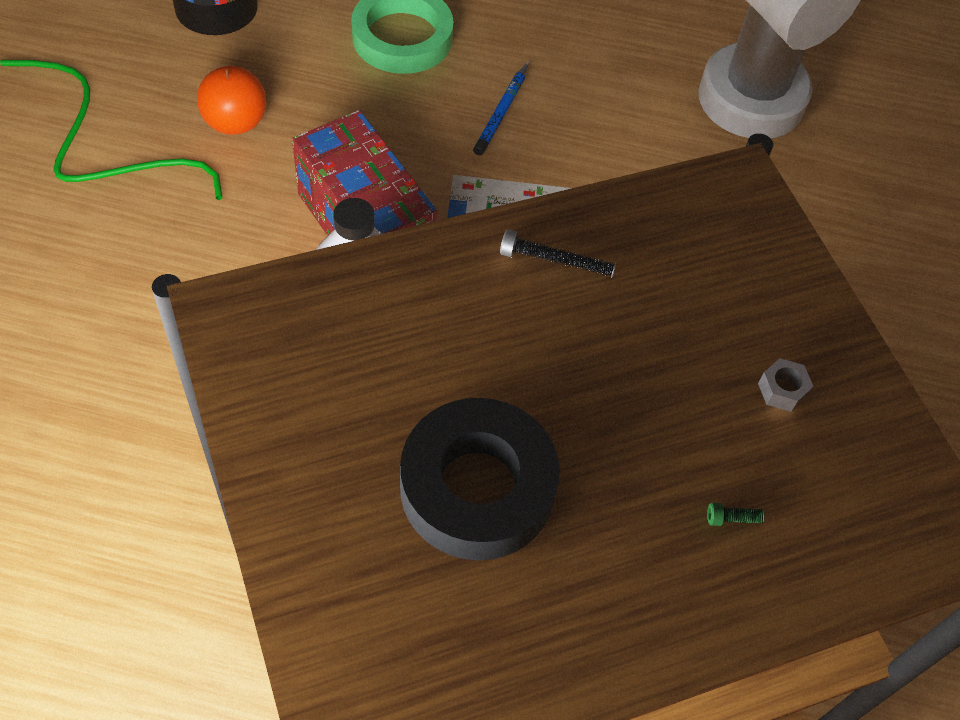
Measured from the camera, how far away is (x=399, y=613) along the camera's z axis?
0.443m

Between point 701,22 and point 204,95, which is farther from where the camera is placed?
point 701,22

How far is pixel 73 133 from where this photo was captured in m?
1.112

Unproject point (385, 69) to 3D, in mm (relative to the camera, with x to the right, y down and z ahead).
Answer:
(-99, -304, 1188)

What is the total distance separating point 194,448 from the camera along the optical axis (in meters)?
0.949

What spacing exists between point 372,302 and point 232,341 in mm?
65

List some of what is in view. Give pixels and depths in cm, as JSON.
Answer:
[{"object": "nut", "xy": [789, 375], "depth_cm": 50.7}, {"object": "bolt", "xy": [551, 254], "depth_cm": 52.9}]

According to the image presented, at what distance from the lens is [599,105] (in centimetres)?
118.4

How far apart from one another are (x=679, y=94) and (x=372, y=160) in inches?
14.58

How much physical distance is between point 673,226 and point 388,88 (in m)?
0.688

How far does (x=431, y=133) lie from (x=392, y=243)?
2.087 ft

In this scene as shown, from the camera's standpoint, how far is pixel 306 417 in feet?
1.593

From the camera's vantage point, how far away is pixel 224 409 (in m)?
0.485

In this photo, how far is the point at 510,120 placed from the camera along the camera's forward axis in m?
1.165

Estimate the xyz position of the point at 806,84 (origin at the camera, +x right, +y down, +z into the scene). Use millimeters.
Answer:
(337, -284, 1169)

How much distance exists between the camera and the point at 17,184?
1082mm

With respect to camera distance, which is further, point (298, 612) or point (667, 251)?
point (667, 251)

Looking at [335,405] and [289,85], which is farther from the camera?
[289,85]
